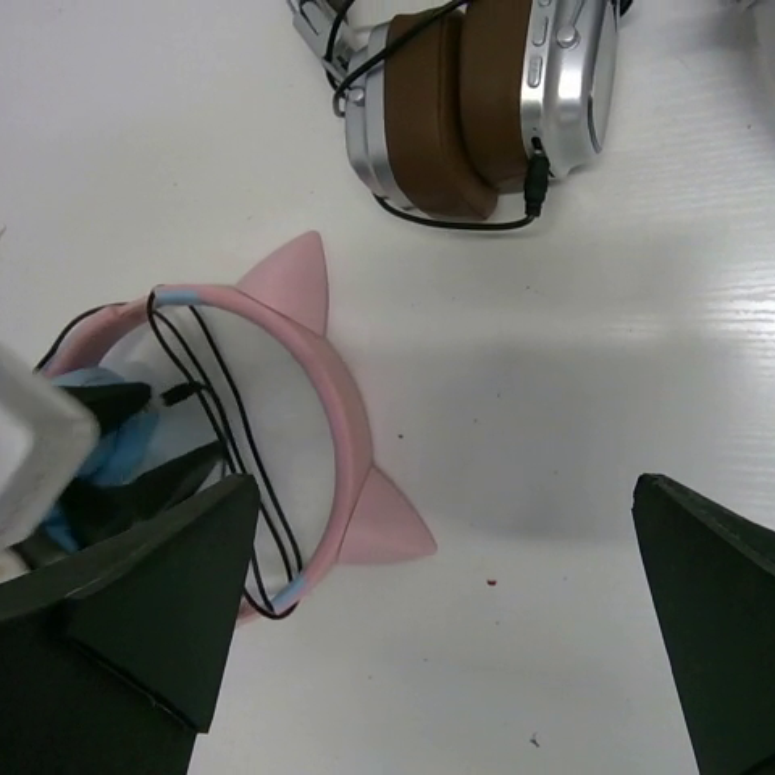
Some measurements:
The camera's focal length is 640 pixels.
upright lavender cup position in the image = no upright lavender cup in view
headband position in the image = column 341, row 412
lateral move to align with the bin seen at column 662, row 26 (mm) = no bin visible
